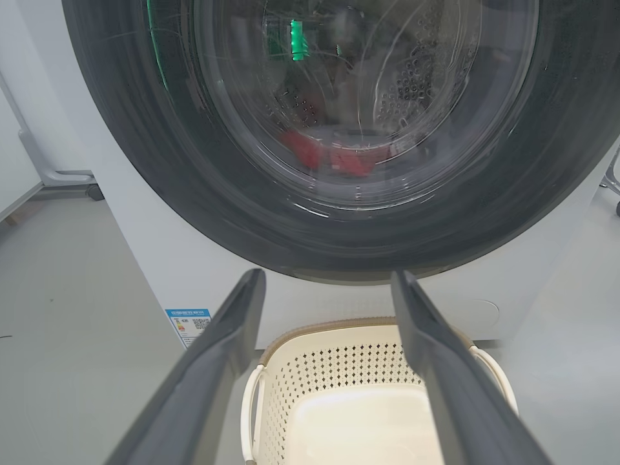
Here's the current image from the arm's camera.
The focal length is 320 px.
the ajar washing machine door at x=134, y=148 compared to pixel x=258, y=103, nearer: ajar washing machine door at x=134, y=148
depth at pixel x=518, y=201 (m): 0.291
pixel x=518, y=201 / pixel x=140, y=209 distance (m): 0.399
nearer item, pixel x=526, y=38 vs pixel x=113, y=389: pixel x=526, y=38
depth diff pixel x=55, y=364 - pixel x=140, y=209 (m): 0.193
sensor-to-pixel x=580, y=355 distance (m): 0.497
